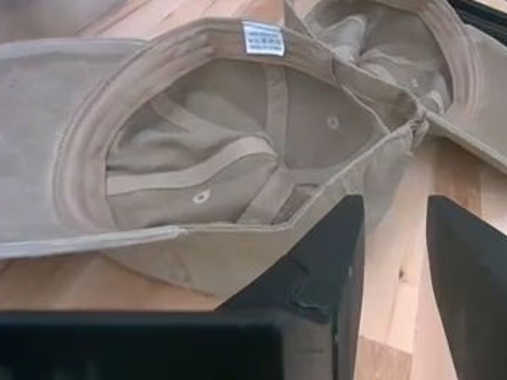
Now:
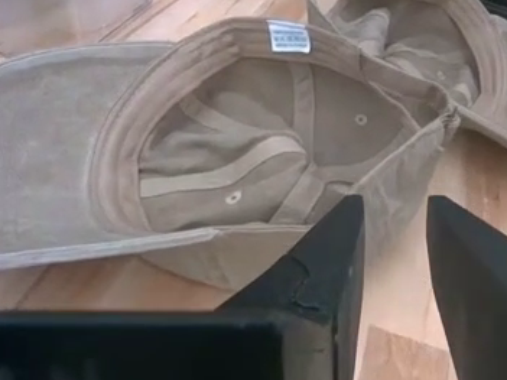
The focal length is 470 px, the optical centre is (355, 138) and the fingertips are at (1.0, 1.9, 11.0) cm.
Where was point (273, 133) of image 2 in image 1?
[245, 134]
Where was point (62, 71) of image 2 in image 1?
[30, 65]
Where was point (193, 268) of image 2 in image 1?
[156, 266]
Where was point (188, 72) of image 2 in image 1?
[161, 71]
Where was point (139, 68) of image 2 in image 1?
[110, 65]
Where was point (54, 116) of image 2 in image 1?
[20, 110]
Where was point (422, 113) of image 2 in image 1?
[393, 119]
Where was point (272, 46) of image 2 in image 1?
[246, 48]
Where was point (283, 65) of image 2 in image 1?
[258, 67]
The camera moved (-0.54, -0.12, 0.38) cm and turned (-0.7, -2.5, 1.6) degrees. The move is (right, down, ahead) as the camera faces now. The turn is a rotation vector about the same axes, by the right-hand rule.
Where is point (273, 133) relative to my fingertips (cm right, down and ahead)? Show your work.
In image 1: (245, 134)
Lens distortion: small
Without the rotation = (245, 134) rotated by (0.7, 2.5, -1.6) degrees = (266, 131)
Disparity in x = 266 - 273 = -7 px, too small to triangulate
Estimated depth ≈ 31.9 cm
Right of the camera = (x - centre x) · depth / focal length = (273 - 355) · 31.9 / 470 = -5.6 cm
Down from the camera = (y - centre y) · depth / focal length = (133 - 138) · 31.9 / 470 = -0.3 cm
Offset = (right, down, depth) - fingertips = (-5.6, -0.3, 31.9) - (1.0, 1.9, 11.0) = (-6.6, -2.2, 20.9) cm
If I closed now, would that point be between the fingertips? no
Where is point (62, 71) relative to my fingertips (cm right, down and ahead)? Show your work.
In image 1: (30, 65)
Lens distortion: small
Without the rotation = (30, 65) rotated by (0.7, 2.5, -1.6) degrees = (57, 70)
Disparity in x = 57 - 62 = -5 px, too small to triangulate
Estimated depth ≈ 24.6 cm
Right of the camera ≈ -15.5 cm
Down from the camera ≈ -3.5 cm
Offset = (right, down, depth) - fingertips = (-15.5, -3.5, 24.6) - (1.0, 1.9, 11.0) = (-16.5, -5.4, 13.6) cm
If I closed now, would that point be between the fingertips? no
